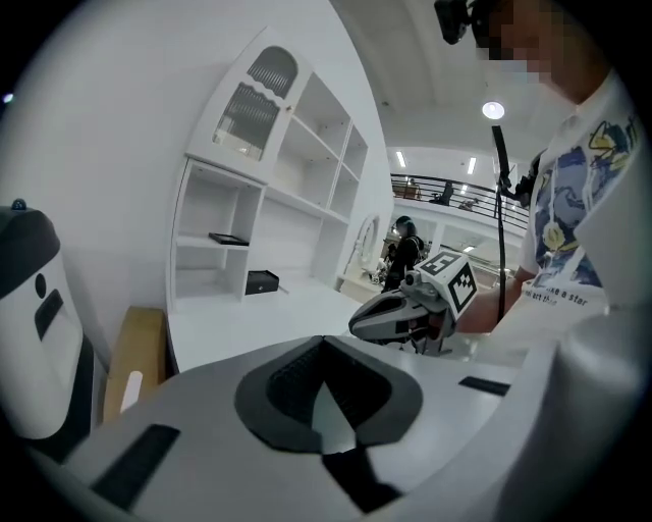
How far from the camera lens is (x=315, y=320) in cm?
64.1

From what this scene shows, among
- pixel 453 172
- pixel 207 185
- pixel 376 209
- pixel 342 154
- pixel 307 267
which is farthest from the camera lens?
pixel 453 172

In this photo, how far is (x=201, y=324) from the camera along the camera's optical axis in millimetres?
384

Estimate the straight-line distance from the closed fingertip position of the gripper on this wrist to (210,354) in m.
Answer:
0.414

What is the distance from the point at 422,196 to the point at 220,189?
14.603ft

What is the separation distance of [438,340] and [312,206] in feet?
2.369

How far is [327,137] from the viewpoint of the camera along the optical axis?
811 millimetres

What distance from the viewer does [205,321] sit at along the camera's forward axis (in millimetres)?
404

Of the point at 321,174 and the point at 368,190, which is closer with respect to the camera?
the point at 321,174

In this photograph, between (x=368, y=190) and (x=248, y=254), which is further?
(x=368, y=190)

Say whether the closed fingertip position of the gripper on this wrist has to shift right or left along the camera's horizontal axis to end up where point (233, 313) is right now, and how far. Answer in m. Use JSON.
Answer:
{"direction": "left", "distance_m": 0.347}

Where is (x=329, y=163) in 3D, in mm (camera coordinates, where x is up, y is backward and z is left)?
(555, -798, -23)

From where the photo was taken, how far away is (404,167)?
370.8 centimetres

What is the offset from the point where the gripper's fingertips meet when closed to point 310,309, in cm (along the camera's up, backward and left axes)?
(-18.7, -61.6, 8.3)

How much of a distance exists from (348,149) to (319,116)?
0.339 metres

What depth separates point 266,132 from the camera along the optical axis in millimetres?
422

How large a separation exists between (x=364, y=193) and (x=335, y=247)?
777 mm

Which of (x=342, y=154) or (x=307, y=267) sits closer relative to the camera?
(x=342, y=154)

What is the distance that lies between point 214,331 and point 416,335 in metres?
0.521

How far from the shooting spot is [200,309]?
1.448 feet

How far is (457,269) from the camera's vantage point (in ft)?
0.582

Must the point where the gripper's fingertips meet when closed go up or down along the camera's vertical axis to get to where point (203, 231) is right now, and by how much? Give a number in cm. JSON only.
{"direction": "up", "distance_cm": 17.5}

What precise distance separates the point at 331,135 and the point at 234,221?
769 mm

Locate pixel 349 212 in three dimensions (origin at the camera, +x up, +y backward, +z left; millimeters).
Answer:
(330, -1032, -169)

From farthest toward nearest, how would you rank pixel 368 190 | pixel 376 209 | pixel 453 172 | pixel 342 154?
pixel 453 172
pixel 376 209
pixel 368 190
pixel 342 154

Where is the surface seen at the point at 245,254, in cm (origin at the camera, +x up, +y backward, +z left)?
(2.2, -55.5, 31.2)

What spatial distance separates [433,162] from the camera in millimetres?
3320
